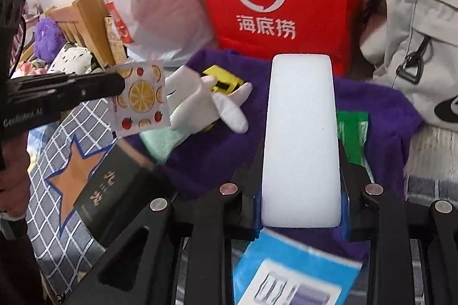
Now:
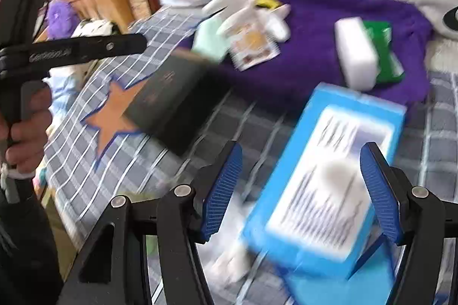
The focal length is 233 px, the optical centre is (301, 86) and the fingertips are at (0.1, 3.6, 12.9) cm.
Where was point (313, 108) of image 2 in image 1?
[253, 257]
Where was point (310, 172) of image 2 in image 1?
out of view
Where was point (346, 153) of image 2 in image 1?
out of view
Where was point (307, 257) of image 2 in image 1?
out of view
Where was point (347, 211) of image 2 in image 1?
out of view
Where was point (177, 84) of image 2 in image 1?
[119, 188]
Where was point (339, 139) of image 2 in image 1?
[276, 297]
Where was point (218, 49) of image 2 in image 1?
[164, 145]
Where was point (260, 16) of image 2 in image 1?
[215, 100]
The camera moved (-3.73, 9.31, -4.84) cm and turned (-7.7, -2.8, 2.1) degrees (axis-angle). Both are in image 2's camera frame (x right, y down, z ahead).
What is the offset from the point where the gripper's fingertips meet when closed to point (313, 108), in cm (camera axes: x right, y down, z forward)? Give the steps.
Same point in image 1: (253, 257)
Lens distortion: too large to triangulate
Depth by eye ≈ 20.8 cm
Right of the camera = (x − centre x) × depth / focal length = (313 − 301) × 20.8 / 233 = 1.1 cm
Down from the camera = (y − centre y) × depth / focal length = (108 − 86) × 20.8 / 233 = 2.0 cm
Offset = (right, down, depth) − fingertips = (1.1, 2.0, 20.8) − (0.1, 3.6, 12.9) = (1.0, -1.6, 7.9) cm
If I closed now, would that point be between the fingertips? no
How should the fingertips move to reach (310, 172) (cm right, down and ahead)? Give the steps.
Same point in image 1: out of view, so can't triangulate
Depth by eye ≈ 17.1 cm
Right of the camera ≈ 0.7 cm
Down from the camera ≈ 6.7 cm
Offset = (right, down, depth) − fingertips = (0.7, 6.7, 17.1) − (0.1, 3.6, 12.9) = (0.6, 3.1, 4.2) cm
If I closed now, would that point be between the fingertips? no
